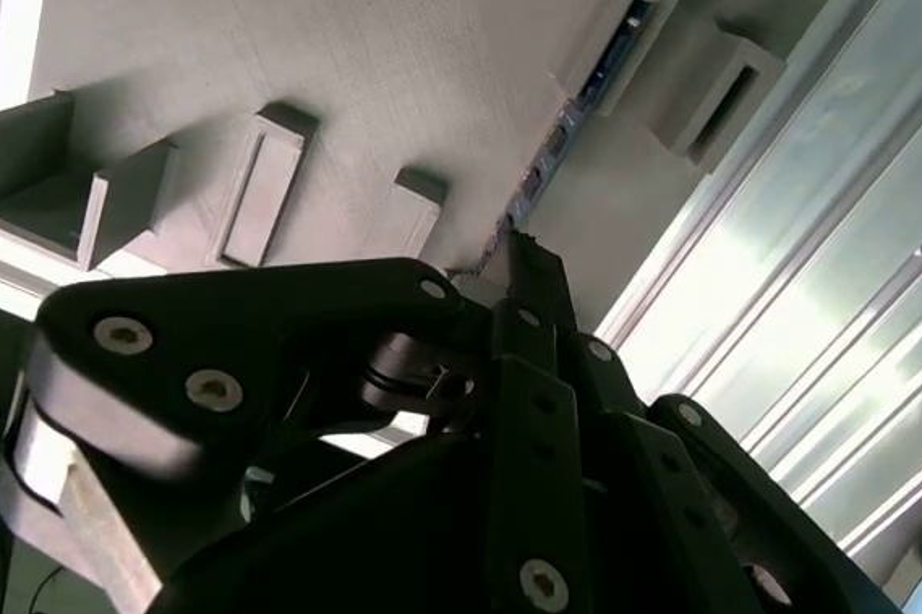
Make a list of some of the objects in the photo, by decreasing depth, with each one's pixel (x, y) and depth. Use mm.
- gray slotted block: [414, 204]; 208 mm
- gray slotted block: [279, 140]; 198 mm
- gray slotted block: [697, 114]; 178 mm

